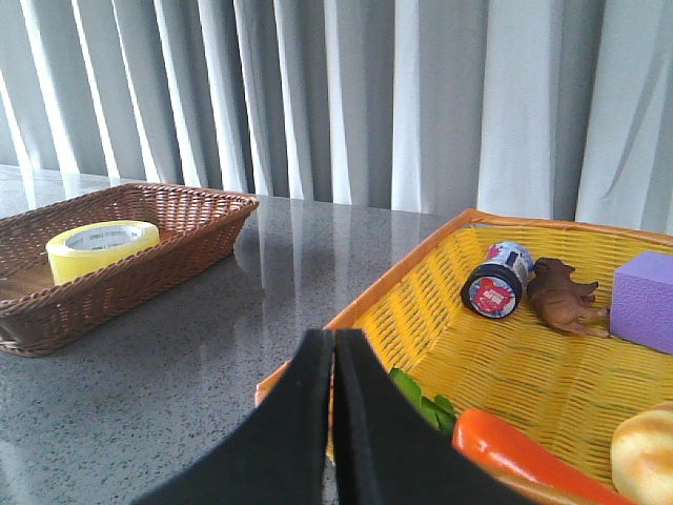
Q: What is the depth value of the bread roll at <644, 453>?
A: It's 27.5 cm away.
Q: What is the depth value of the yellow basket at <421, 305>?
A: It's 44.1 cm away.
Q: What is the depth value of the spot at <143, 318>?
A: It's 53.1 cm away.
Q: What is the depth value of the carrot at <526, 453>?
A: It's 26.3 cm away.
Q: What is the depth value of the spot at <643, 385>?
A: It's 38.3 cm away.
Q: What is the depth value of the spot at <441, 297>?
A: It's 47.2 cm away.
